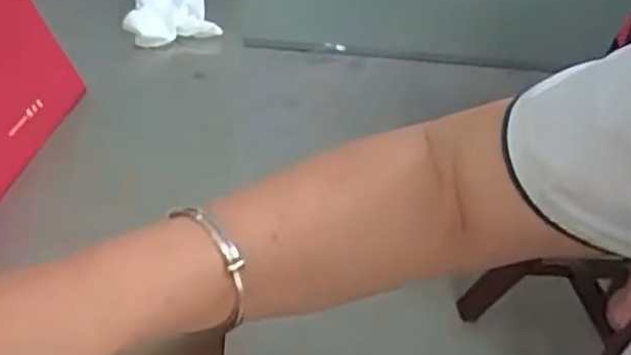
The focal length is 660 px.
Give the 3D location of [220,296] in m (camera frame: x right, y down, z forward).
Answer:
(-0.041, 0.049, 0.275)

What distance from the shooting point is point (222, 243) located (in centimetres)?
28.0

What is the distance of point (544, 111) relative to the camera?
0.305 metres

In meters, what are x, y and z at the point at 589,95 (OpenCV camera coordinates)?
(0.105, -0.034, 0.293)

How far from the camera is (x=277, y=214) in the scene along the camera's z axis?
11.88 inches

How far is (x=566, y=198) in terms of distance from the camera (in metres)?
0.298

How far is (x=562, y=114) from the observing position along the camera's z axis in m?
0.298

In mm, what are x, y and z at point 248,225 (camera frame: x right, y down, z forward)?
(-31, 21, 293)

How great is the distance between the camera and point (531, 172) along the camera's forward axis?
303mm

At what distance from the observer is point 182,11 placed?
22.39 inches

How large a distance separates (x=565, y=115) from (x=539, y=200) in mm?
37

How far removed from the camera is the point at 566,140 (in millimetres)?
292

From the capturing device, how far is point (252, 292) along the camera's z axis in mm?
287
